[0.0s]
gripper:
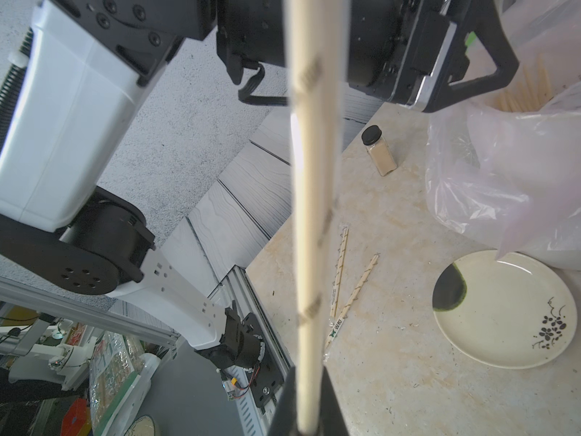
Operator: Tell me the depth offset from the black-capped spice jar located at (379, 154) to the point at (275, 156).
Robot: Behind the black-capped spice jar located at (379, 154), at a greater camera distance, sits the point at (275, 156), by 161 mm.
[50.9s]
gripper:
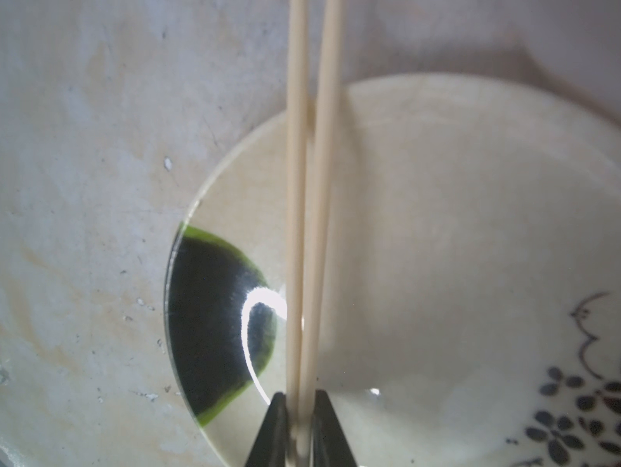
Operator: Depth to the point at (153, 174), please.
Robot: The distance from the camera to the point at (153, 174) comes out to 106 mm.
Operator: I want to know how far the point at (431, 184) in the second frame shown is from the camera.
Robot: Measured from the camera, the point at (431, 184) in the second frame shown is 75 mm away.
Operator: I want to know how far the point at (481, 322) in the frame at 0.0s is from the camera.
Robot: From the lens, the point at (481, 322) in the frame at 0.0s is about 304 mm away.
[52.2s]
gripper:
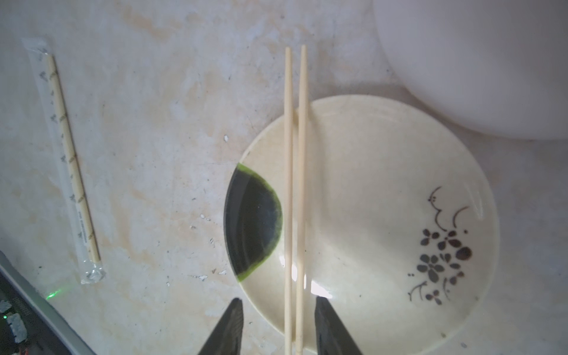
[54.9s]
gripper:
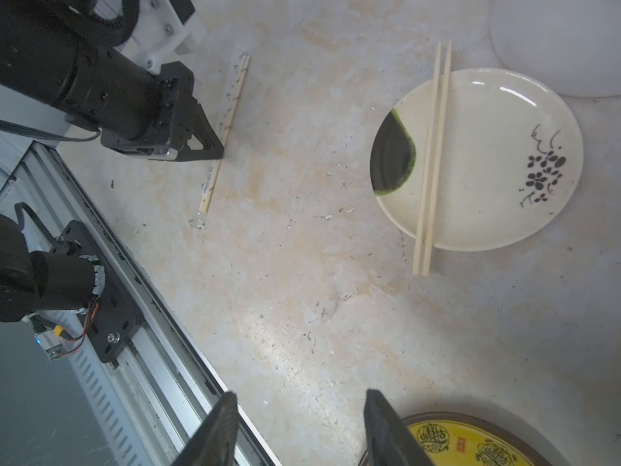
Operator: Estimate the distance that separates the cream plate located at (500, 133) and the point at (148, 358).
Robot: The distance from the cream plate located at (500, 133) to the point at (148, 358) is 401 mm.
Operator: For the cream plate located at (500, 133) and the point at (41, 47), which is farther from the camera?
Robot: Comparing the cream plate located at (500, 133) with the point at (41, 47), the object at greater depth is the cream plate located at (500, 133).
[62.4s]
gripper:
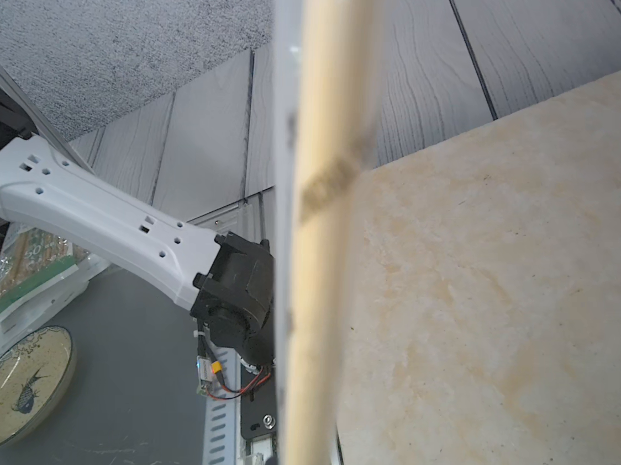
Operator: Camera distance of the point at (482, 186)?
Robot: In this image, the depth of the point at (482, 186) is roughly 490 mm.
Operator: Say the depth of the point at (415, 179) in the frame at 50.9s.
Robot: The point at (415, 179) in the frame at 50.9s appears at a camera distance of 76 mm.
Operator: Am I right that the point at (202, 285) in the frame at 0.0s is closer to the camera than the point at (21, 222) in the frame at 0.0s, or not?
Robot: No.
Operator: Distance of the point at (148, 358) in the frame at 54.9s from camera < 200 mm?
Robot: No.
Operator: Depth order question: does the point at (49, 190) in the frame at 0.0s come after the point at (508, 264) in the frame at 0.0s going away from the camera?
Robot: No.
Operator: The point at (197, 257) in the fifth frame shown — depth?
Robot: In camera coordinates, the point at (197, 257) in the fifth frame shown has a depth of 326 mm.
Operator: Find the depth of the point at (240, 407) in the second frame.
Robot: The camera is separated from the point at (240, 407) in the second frame by 106 mm.
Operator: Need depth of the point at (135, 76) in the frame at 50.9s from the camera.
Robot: The point at (135, 76) in the frame at 50.9s sits 99 mm from the camera.
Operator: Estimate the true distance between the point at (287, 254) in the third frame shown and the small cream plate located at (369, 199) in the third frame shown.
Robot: Taking depth into account, the point at (287, 254) in the third frame shown and the small cream plate located at (369, 199) in the third frame shown are 64 mm apart.
